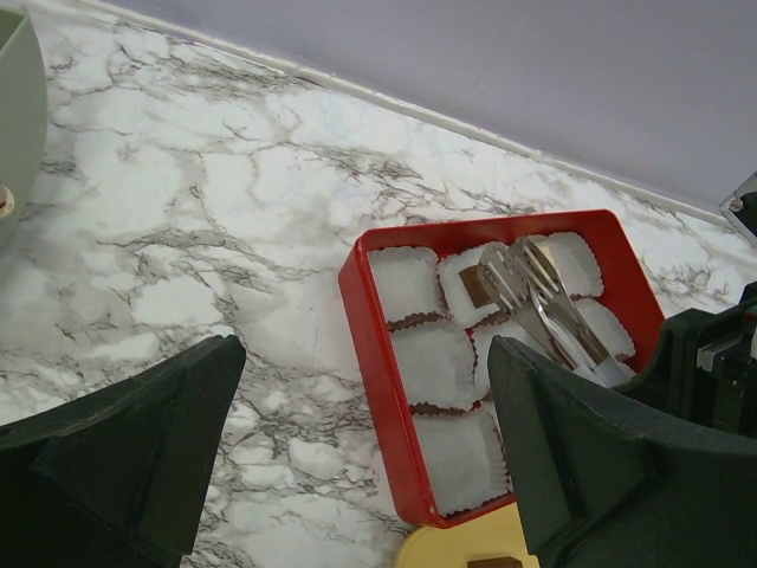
Lining my fingers up with the red box near [629, 296] takes a sideways move of 0.226m to the right.
Ignoring sideways offset, the red box near [629, 296] is ahead of the fingertips along the approach axis by 0.176m.
The camera is separated from the yellow tray near [492, 535] by 0.329m.
In this image, the yellow tray near [492, 535] sits on the gripper's right.
